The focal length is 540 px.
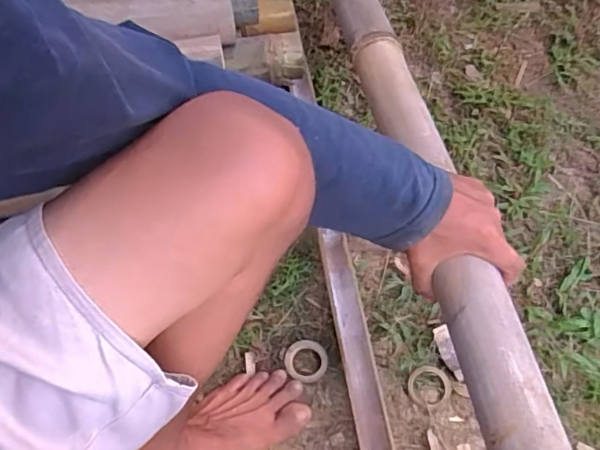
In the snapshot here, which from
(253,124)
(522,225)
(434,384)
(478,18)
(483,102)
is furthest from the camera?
(478,18)

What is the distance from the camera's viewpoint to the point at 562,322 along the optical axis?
71.8cm

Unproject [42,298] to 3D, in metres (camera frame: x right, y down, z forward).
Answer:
(-0.167, 0.048, 0.350)

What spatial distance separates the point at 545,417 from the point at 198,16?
0.624m

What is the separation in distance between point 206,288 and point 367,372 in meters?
0.389

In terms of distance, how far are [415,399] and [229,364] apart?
24.5 cm

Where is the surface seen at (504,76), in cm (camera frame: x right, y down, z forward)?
(36.4, -26.4, 94.9)

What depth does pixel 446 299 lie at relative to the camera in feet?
1.685

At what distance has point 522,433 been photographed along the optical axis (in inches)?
16.95

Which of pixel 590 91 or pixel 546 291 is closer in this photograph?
pixel 546 291

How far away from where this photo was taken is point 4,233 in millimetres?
364

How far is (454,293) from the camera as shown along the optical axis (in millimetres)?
508

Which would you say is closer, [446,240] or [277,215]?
[277,215]

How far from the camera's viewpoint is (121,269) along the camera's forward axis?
35.5 cm

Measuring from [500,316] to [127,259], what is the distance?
0.327 metres

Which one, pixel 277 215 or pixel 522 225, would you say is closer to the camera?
pixel 277 215

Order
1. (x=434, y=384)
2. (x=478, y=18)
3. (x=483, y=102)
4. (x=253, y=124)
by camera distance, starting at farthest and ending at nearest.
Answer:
(x=478, y=18)
(x=483, y=102)
(x=434, y=384)
(x=253, y=124)

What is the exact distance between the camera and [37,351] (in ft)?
1.167

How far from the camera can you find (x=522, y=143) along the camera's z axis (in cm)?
86.5

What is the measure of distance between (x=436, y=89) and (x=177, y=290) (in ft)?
2.306

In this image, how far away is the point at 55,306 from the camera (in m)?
0.352

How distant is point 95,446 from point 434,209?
0.348 m

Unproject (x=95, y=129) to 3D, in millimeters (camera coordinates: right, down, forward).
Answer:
(-117, -55, 308)
